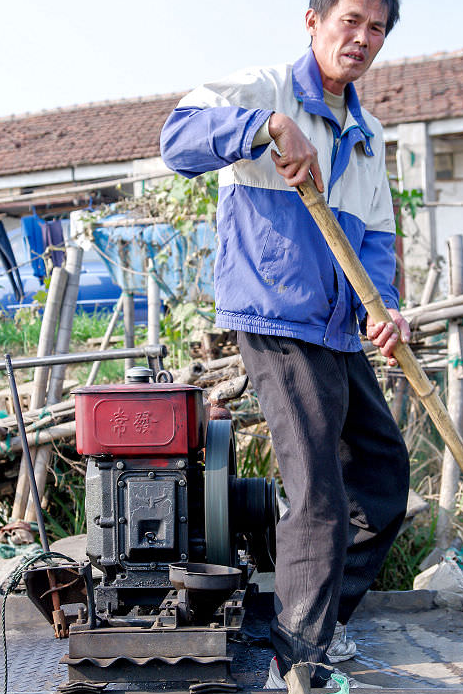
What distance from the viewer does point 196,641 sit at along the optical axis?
2.55 metres

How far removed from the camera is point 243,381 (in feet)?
14.9

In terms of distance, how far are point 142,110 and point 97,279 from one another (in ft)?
20.7

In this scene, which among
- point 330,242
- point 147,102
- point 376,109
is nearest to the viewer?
point 330,242

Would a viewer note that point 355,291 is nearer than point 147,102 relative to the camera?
Yes

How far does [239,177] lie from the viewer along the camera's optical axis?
9.31ft

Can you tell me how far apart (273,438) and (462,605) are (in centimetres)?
154

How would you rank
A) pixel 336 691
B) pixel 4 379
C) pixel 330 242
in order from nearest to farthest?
pixel 336 691
pixel 330 242
pixel 4 379

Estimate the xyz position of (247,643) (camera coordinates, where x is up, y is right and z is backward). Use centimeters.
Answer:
(-110, 6, -317)

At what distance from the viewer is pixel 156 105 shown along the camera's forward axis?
1747 centimetres

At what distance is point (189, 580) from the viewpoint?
262cm

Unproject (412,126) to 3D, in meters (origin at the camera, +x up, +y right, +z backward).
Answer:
(3.24, 2.66, -13.07)

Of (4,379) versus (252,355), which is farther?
(4,379)

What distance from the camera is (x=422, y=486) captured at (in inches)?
224

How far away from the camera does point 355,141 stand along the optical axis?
301 centimetres

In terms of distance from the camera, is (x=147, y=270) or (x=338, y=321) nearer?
(x=338, y=321)

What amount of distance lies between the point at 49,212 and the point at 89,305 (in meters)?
4.80

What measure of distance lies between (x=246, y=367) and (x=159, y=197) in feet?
12.8

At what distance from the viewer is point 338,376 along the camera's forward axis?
2850 millimetres

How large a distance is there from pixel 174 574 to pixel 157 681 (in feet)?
1.05

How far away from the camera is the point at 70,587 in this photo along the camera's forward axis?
325 centimetres

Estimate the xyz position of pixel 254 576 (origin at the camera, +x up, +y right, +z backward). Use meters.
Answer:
(-1.06, 0.11, -3.99)

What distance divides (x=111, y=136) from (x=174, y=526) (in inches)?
533
